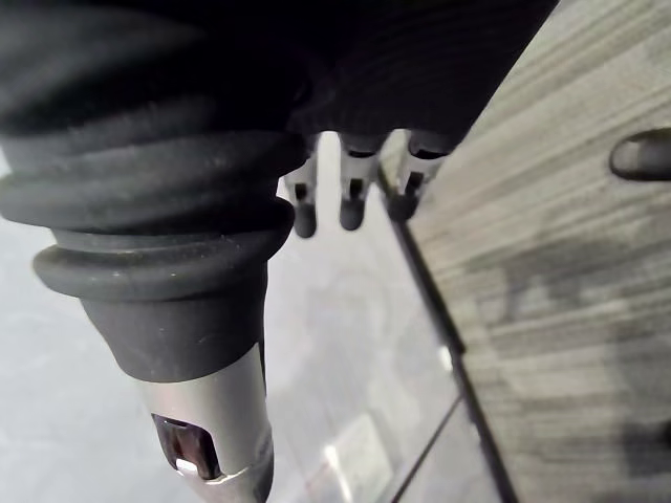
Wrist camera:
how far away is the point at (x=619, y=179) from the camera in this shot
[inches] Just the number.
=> 17
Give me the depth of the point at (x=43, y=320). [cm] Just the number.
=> 20
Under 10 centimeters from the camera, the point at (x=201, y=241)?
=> Yes
